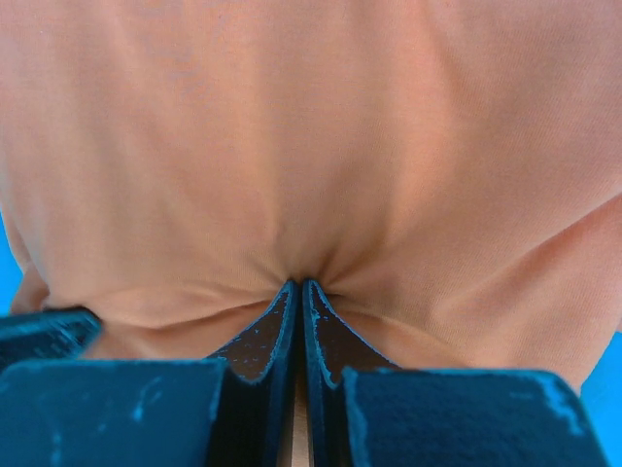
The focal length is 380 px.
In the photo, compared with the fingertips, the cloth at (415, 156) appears higher.
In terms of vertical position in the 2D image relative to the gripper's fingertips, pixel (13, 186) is further up.
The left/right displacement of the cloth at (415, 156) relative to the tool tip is 4 cm to the right.
